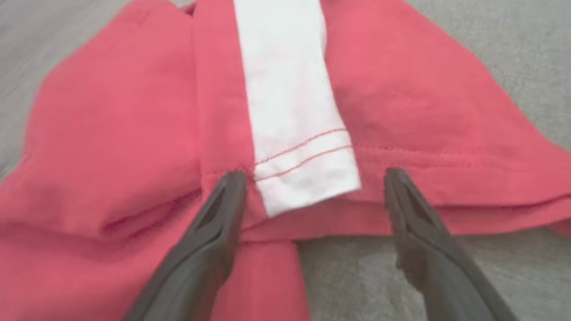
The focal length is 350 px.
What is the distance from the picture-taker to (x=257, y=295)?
0.317 feet

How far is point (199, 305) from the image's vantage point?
7.0cm

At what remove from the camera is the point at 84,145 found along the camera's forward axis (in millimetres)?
108

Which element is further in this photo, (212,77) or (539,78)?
(539,78)

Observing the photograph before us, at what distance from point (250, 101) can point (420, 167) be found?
5.6 centimetres

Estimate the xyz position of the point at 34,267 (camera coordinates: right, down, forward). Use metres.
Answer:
(-0.067, 0.028, 0.097)

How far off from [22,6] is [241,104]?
46.52 inches

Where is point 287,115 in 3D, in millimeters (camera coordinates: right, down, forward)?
(1, -13, 99)

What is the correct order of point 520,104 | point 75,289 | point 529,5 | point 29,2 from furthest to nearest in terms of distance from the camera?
1. point 29,2
2. point 529,5
3. point 520,104
4. point 75,289

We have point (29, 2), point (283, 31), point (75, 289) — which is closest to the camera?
point (75, 289)

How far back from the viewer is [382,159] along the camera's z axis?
10.7cm

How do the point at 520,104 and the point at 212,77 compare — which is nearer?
the point at 212,77

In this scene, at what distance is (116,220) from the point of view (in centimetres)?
9.9

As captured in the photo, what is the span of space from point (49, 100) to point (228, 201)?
80mm

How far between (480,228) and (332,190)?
0.162ft

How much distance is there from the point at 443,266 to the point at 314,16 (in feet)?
0.281

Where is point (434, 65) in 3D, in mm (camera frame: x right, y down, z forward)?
(54, -35, 122)

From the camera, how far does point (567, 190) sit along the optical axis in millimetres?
96

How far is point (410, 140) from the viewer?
107 millimetres

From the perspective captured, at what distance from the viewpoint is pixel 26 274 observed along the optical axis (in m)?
0.096

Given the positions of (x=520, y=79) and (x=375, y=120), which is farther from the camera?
(x=520, y=79)

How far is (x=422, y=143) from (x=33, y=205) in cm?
11.3

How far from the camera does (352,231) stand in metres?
0.107
